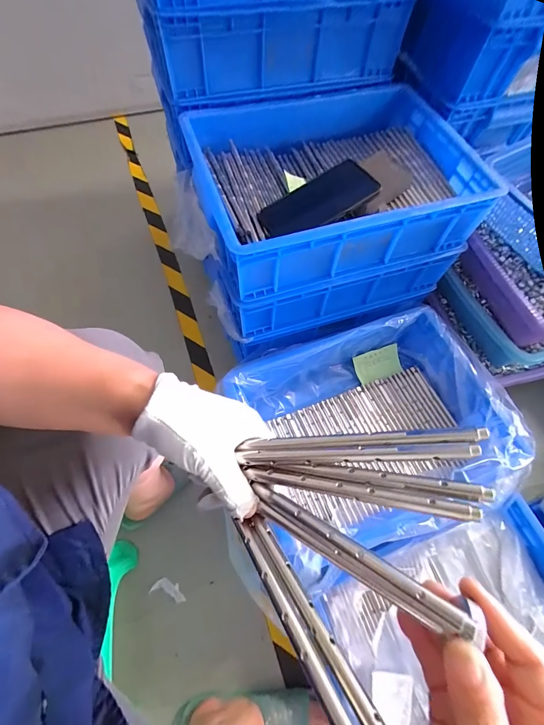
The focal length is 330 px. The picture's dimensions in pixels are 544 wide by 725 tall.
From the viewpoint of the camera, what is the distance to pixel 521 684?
0.158 meters

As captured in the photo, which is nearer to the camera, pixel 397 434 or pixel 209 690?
pixel 397 434

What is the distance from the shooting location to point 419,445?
19.4 centimetres

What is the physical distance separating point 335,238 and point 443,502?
344 mm

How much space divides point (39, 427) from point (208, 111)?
526mm

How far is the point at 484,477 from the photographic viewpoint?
0.484 meters

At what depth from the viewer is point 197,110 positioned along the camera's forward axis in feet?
1.697

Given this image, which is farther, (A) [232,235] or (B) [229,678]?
(B) [229,678]

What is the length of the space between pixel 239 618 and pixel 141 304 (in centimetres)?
83.5

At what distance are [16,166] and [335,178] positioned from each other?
120.9 centimetres

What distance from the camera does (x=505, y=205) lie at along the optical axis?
0.591m

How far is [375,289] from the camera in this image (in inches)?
22.83

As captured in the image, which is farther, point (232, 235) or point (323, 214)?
point (323, 214)

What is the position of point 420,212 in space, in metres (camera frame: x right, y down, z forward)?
(0.198, -0.200, 0.438)

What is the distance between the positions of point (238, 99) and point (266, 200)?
0.688 ft

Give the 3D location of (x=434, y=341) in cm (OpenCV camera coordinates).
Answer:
(30.5, -4.0, 61.6)

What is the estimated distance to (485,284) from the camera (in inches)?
25.90

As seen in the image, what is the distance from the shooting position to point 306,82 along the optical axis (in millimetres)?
556

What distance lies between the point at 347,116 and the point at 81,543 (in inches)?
30.44

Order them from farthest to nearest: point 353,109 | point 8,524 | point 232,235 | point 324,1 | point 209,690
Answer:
point 353,109, point 209,690, point 324,1, point 232,235, point 8,524

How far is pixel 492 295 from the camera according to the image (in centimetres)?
65.2

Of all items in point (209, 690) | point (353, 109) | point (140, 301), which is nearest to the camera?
point (209, 690)

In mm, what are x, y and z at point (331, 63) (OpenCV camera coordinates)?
(100, -501, 551)
